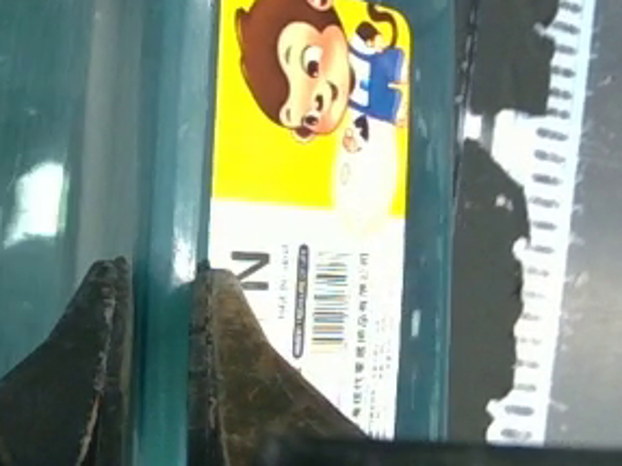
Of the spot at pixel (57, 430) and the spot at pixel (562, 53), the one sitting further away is the spot at pixel (562, 53).
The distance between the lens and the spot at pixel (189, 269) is 134 mm.
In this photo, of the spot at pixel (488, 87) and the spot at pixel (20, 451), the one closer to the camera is the spot at pixel (20, 451).
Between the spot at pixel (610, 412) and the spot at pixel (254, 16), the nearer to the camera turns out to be the spot at pixel (254, 16).
